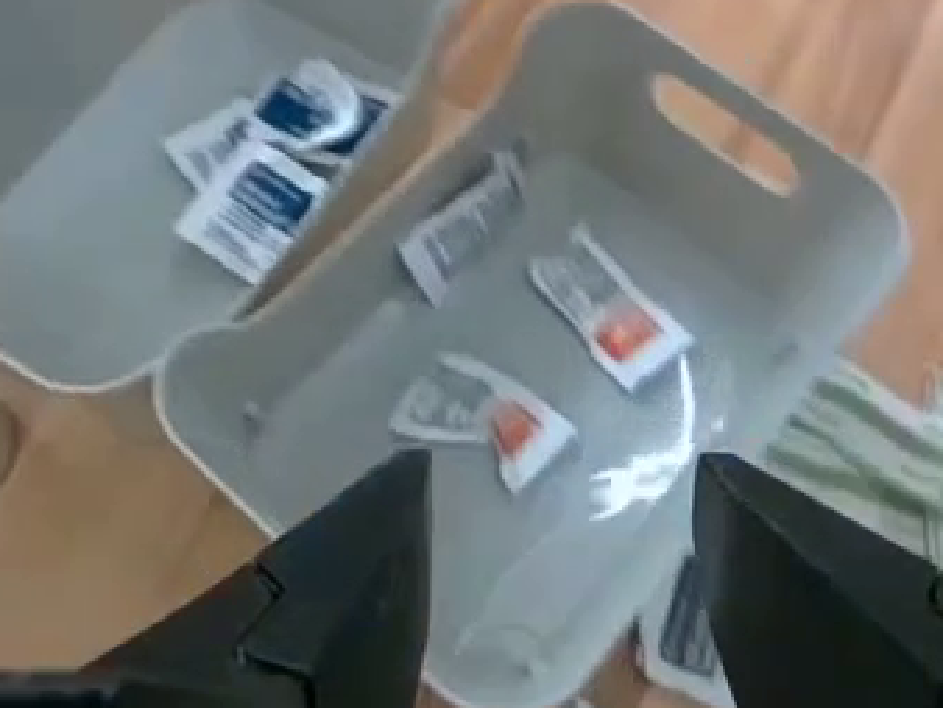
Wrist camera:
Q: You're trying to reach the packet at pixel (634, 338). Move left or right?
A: Going by the photo, right.
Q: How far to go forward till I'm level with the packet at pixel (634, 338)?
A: Approx. 21.3 cm.
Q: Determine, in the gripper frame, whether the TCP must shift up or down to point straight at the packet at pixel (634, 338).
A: You'd move down.
